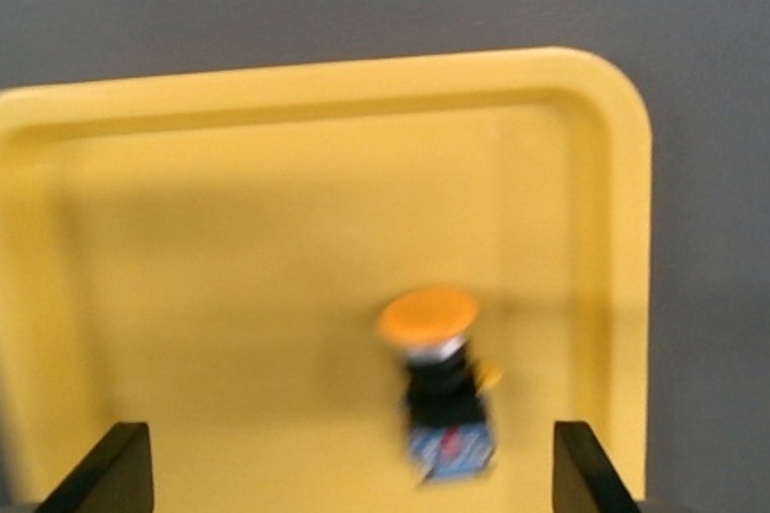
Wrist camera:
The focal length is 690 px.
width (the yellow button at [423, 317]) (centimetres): 4
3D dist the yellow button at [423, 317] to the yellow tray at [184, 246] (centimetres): 11
